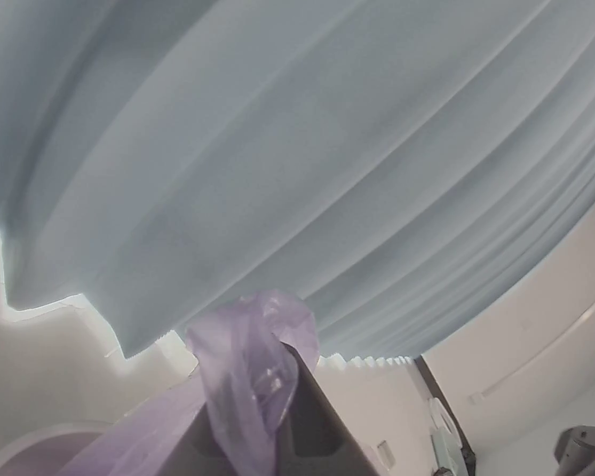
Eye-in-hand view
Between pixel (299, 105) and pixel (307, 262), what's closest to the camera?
Pixel (299, 105)
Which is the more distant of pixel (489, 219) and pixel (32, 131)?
Pixel (489, 219)
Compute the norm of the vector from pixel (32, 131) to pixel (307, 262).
Roughly 45.4 cm
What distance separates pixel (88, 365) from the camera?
Roughly 39.1 cm
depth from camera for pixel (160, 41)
Roughly 17.7 cm
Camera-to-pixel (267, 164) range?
Roughly 32.0 cm
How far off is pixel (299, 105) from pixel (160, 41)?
Roughly 16.6 cm
